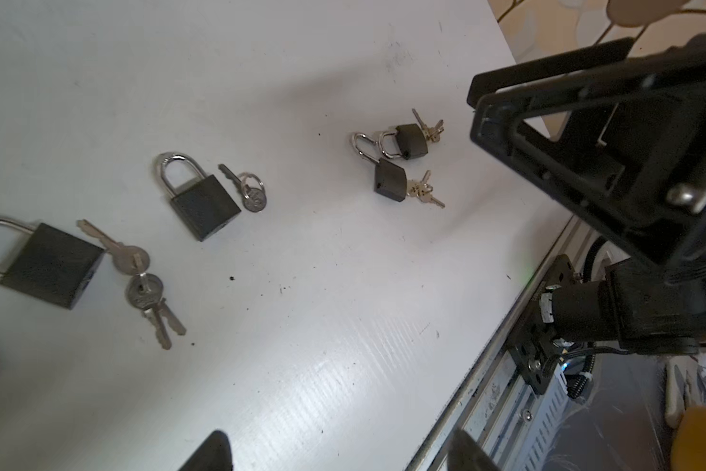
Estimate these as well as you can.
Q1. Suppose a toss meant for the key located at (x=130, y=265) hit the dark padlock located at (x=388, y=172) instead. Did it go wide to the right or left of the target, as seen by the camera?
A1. Right

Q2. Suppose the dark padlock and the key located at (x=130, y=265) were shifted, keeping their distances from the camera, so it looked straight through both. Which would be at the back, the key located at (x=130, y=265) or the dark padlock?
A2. The dark padlock

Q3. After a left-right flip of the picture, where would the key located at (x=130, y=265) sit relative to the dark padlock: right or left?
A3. Right

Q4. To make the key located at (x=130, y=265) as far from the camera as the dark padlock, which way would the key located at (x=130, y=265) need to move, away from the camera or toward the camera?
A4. Away from the camera

